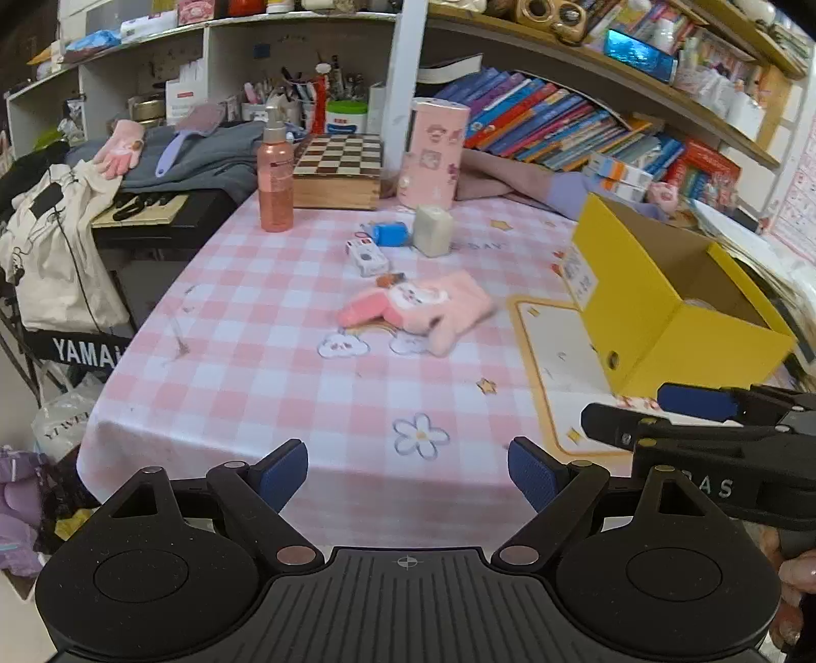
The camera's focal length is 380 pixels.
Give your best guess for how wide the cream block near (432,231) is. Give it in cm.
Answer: Around 5.0 centimetres across.
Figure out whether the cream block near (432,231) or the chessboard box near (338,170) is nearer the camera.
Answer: the cream block
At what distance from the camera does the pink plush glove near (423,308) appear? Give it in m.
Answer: 0.343 metres from the camera.
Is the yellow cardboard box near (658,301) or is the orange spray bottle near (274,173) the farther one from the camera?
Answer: The orange spray bottle.
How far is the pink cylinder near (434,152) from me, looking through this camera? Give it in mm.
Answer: Roughly 475 millimetres from the viewpoint.
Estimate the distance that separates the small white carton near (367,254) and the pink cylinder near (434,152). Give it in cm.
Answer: About 20.0 centimetres apart.
